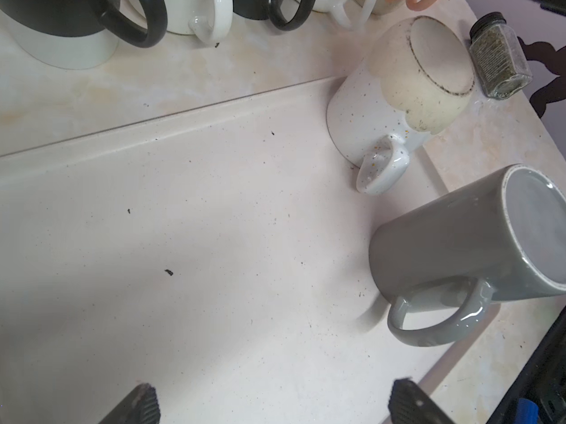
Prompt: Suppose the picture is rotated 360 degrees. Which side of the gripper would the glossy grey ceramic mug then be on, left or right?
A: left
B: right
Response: B: right

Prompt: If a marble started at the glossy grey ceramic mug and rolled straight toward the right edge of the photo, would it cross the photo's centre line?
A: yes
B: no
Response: B: no

